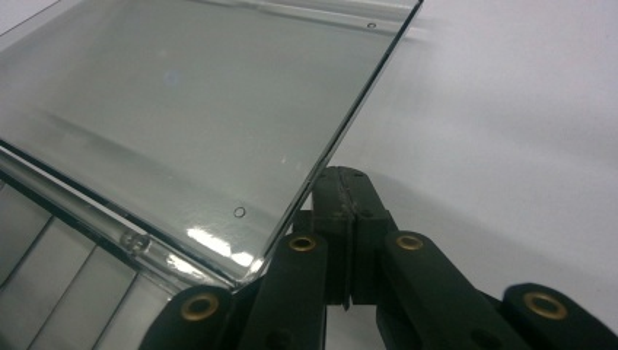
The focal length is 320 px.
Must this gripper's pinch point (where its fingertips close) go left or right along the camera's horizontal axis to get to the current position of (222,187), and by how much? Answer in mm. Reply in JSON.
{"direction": "left", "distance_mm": 39}

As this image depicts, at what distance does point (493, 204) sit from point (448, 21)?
0.08 metres

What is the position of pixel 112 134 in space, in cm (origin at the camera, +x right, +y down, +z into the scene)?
(-9.6, -1.9, 15.5)

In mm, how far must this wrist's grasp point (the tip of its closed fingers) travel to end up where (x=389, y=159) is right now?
25

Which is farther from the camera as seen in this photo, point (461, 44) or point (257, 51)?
point (257, 51)

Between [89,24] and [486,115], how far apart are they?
0.23 m

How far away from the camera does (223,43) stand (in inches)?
6.43

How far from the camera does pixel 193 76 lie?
160 millimetres

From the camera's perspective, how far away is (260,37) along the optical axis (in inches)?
6.26

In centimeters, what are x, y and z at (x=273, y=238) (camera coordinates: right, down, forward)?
(-1.1, 1.9, 9.6)

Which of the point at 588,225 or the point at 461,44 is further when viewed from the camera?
the point at 461,44

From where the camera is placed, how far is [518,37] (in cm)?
12.1

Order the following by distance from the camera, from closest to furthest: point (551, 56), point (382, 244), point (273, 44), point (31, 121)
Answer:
point (382, 244), point (551, 56), point (273, 44), point (31, 121)

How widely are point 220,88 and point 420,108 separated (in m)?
0.09

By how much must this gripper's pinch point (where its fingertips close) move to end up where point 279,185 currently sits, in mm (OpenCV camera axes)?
(-18, -3, -9)

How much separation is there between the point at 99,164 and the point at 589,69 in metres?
0.20

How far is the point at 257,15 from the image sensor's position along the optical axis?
0.542ft

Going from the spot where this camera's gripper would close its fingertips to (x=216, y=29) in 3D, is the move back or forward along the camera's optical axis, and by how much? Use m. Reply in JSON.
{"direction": "forward", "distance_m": 0.056}

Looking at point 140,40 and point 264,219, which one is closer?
point 264,219

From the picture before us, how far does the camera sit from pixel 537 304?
5.5cm

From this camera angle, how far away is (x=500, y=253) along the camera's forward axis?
9.7 centimetres

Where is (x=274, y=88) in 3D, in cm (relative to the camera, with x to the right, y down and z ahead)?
(-1.4, -3.6, 13.3)

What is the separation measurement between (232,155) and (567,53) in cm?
12.8

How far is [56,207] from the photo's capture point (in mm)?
140

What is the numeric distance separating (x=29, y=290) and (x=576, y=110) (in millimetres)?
223

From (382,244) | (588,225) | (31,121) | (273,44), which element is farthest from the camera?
(31,121)

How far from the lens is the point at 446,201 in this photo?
10.6 cm
